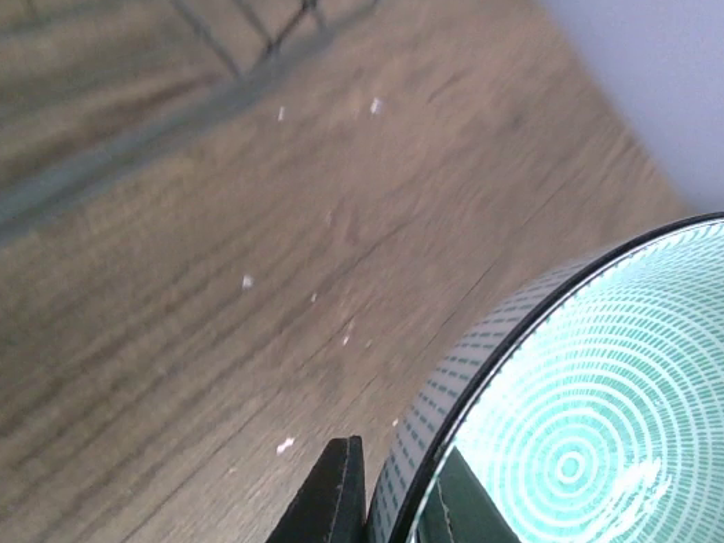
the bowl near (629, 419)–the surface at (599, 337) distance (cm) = 2.3
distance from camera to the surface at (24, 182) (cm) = 22.7
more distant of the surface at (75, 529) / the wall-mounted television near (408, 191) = No wall-mounted television in view
